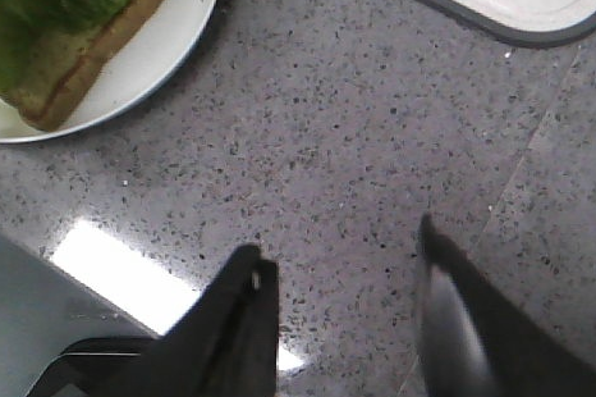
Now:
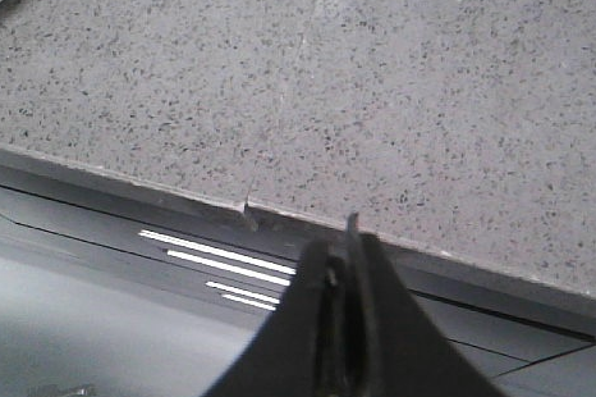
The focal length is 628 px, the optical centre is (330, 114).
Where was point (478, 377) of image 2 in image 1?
on the gripper
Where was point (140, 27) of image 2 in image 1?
[277, 184]
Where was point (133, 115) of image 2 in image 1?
hidden
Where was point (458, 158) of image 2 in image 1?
out of view
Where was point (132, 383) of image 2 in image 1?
hidden
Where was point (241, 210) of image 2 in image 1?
out of view
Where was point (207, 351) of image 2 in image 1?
hidden
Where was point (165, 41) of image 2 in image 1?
[303, 213]
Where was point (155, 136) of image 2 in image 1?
hidden
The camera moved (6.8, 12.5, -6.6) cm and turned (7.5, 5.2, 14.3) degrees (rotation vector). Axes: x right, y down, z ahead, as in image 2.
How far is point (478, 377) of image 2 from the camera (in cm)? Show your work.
Match in image 1: it moves with the camera, so can't triangulate
Depth by eye ≈ 7.1 cm
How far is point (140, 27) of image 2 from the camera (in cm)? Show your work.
Match in image 1: (277, 184)
Lens distortion: small
Corrected for the turn = (277, 184) rotated by (-7.5, -5.2, -14.3) degrees = (248, 288)
Shift in y = 288 - 27 = 261 px
Pixels from centre = 288 - 114 = 174 px
Depth = (focal length * move down - pixels from centre * move ahead) / shift = (628 * 12.5 - 174 * (-6.6)) / 261 = (7850 - (-1148.4)) / 261 = 8998.4 / 261 = 34.5 cm
